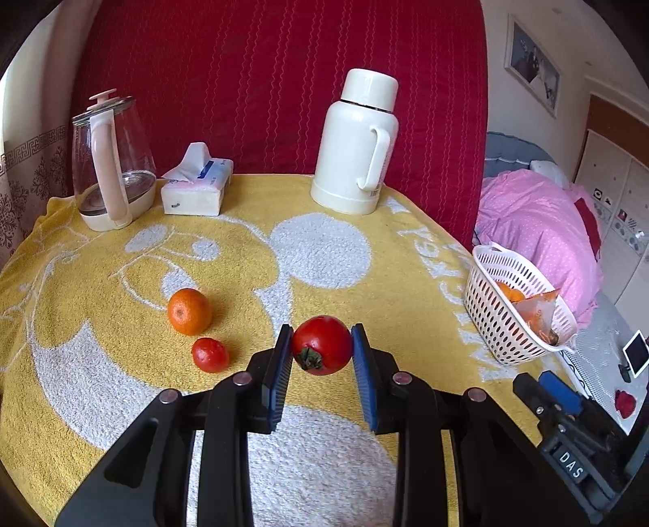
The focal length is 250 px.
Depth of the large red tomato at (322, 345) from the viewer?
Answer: 10.6 centimetres.
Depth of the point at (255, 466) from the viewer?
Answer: 12.3 centimetres.
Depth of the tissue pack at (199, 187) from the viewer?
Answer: 30.8 centimetres.
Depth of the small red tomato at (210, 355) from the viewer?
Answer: 16.4 centimetres.
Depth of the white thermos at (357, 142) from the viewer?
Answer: 33.9 centimetres.
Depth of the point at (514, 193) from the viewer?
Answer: 106.4 centimetres.
